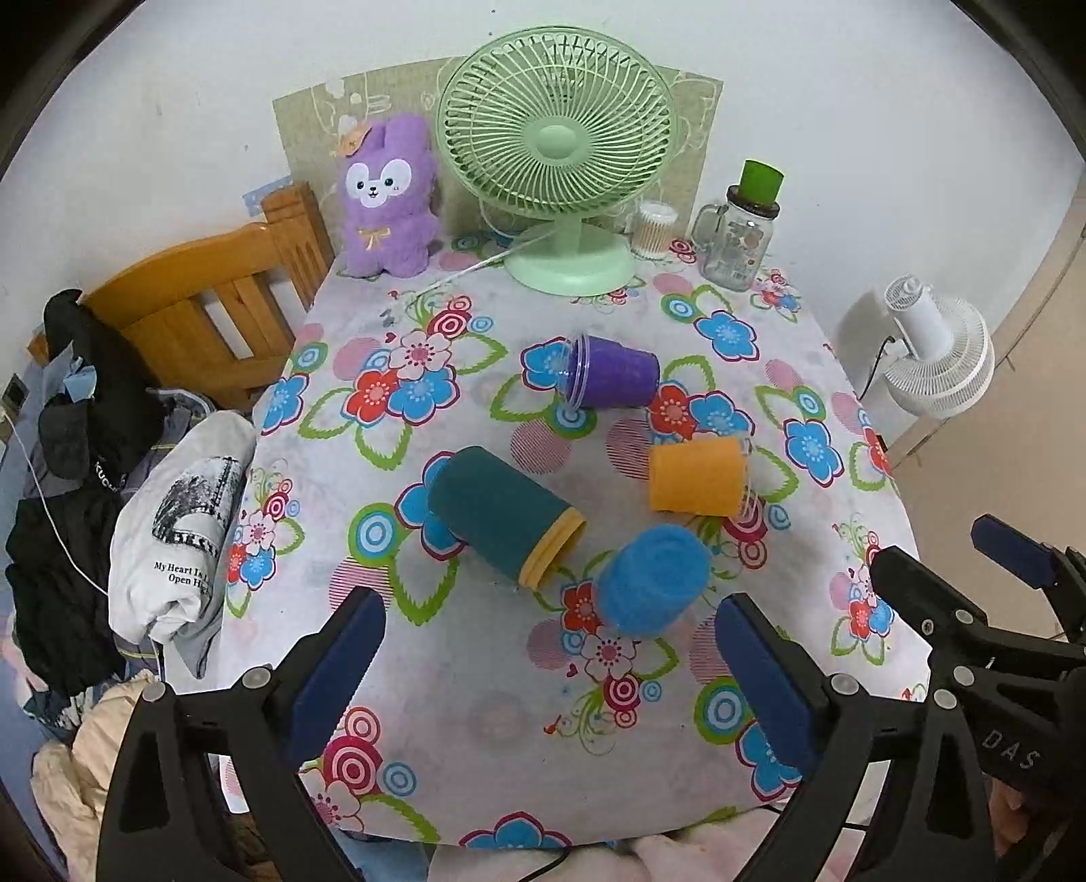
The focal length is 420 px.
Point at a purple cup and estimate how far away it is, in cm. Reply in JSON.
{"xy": [605, 372], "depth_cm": 34.2}
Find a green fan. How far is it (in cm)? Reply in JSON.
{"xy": [556, 123], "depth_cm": 25.5}
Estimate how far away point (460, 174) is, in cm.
32.8
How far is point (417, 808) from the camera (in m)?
0.223
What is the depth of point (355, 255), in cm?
46.1
